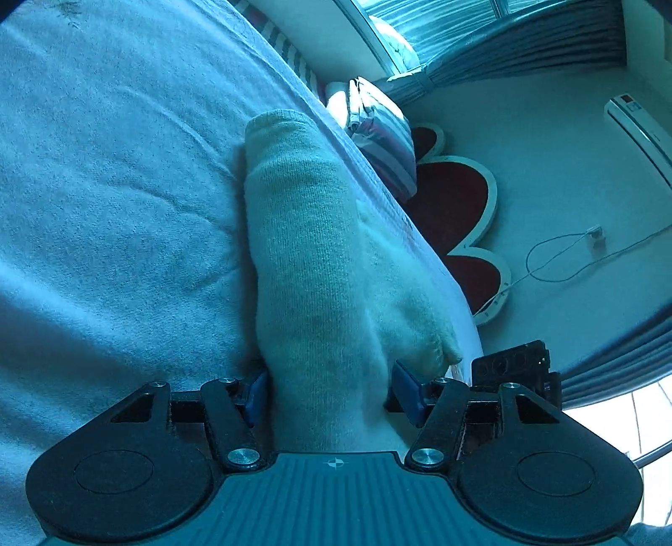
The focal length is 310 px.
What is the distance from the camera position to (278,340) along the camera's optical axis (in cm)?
12.9

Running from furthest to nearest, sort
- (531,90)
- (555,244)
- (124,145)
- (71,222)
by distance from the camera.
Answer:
1. (531,90)
2. (555,244)
3. (124,145)
4. (71,222)

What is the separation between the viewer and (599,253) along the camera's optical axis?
108.3 centimetres

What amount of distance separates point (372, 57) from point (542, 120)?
3.625 feet

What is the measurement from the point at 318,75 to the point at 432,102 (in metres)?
0.76

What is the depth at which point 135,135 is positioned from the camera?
4.17 inches

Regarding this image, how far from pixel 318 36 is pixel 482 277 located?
61.32 inches

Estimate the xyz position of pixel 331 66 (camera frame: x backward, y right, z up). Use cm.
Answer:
(-150.2, -2.1, 132.0)

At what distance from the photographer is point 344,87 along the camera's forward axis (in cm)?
143.3

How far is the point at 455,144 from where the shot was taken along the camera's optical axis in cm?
171.5

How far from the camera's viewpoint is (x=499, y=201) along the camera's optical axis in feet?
4.81

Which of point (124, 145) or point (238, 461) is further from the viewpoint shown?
point (124, 145)

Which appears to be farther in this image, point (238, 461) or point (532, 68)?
point (532, 68)

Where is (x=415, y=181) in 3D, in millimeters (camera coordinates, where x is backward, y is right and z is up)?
(-1469, 399, 550)

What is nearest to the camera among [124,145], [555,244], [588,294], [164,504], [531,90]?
[164,504]

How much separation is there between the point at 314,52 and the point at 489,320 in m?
1.69

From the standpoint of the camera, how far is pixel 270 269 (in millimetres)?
132

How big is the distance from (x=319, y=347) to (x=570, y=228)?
161.2 cm

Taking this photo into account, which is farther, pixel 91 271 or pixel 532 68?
pixel 532 68

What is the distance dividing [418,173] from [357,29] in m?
0.96

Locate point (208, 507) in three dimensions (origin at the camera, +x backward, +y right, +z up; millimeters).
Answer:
(-47, -25, -43)

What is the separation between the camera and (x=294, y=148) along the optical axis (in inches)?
5.92

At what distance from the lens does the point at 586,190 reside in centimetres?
117.6
